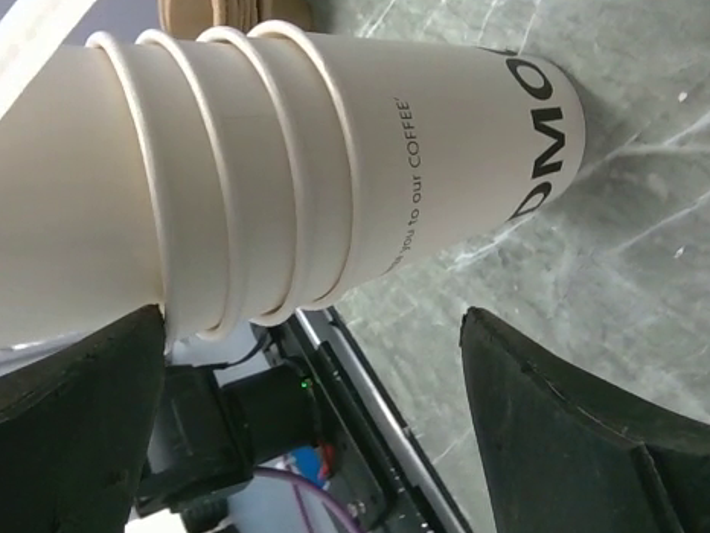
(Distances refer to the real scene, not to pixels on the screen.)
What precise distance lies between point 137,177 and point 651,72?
0.162 meters

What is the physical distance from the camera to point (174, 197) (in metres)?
0.127

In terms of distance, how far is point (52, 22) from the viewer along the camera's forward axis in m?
0.076

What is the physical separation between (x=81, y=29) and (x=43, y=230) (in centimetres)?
39.9

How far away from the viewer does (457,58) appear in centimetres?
19.3

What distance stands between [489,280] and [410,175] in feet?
0.413

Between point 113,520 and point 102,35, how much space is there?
0.107 meters

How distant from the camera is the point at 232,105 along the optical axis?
0.137 m

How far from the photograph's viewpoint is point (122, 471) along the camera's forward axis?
115 mm

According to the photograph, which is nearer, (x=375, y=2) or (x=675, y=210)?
(x=675, y=210)

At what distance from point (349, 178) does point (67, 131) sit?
0.066 meters

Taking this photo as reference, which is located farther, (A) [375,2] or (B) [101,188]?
(A) [375,2]

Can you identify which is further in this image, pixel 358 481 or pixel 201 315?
pixel 358 481

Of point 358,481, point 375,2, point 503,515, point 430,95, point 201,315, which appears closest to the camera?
point 503,515

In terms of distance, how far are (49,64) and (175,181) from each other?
0.039m

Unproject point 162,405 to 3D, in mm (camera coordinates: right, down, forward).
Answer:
(-121, 87, 375)

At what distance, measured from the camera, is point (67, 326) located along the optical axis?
0.447ft

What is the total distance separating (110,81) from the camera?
13.3cm

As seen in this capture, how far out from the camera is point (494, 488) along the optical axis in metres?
0.120

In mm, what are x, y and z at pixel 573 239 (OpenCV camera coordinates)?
(84, -10, 233)

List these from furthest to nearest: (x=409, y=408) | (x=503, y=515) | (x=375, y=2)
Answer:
(x=409, y=408) → (x=375, y=2) → (x=503, y=515)

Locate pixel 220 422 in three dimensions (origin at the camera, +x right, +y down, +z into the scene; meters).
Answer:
(-0.088, 0.101, 0.391)

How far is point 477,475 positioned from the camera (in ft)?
1.045
